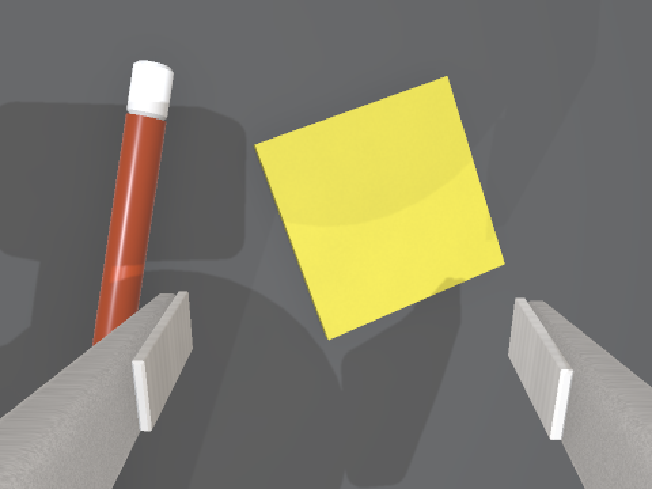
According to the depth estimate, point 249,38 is fifteen centimetres from the camera.
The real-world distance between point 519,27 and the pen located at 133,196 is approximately eleven centimetres.
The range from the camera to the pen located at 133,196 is fourteen centimetres.
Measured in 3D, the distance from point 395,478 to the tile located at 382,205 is eight centimetres.
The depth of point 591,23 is seventeen centimetres.
